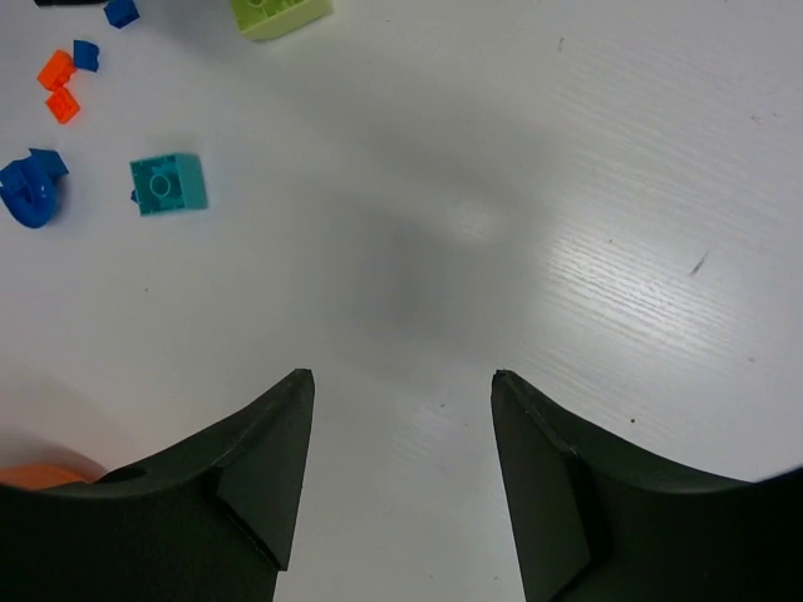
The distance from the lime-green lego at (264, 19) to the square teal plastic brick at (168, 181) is 0.102 meters.
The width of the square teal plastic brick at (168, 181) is 0.038 meters.
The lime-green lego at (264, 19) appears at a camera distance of 0.253 meters.
